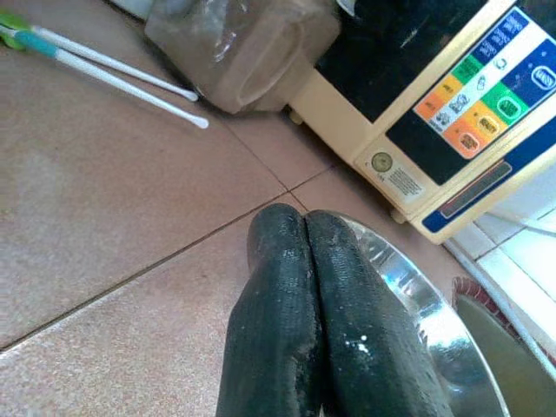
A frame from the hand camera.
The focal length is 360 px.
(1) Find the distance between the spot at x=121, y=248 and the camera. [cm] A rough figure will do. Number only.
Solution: 16
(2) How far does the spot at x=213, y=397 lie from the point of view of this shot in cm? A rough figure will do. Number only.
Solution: 14
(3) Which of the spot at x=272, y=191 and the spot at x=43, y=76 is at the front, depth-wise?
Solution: spot at x=43, y=76
